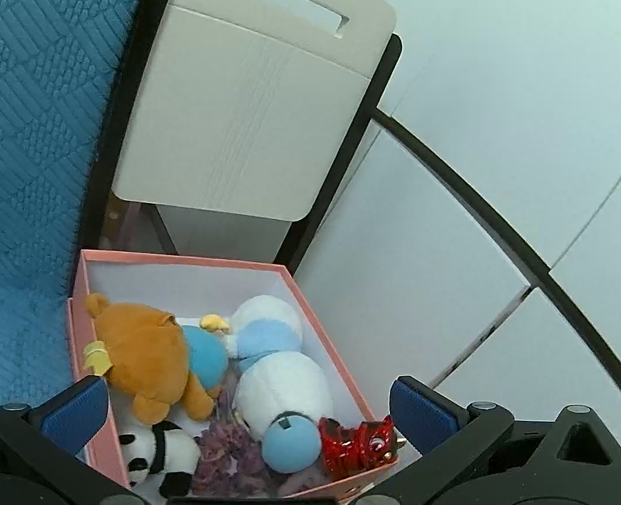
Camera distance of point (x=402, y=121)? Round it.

26 inches

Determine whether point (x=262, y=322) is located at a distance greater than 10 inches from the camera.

Yes

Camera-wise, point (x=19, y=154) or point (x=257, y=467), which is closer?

Point (x=19, y=154)

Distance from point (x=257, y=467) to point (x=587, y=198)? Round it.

19 inches

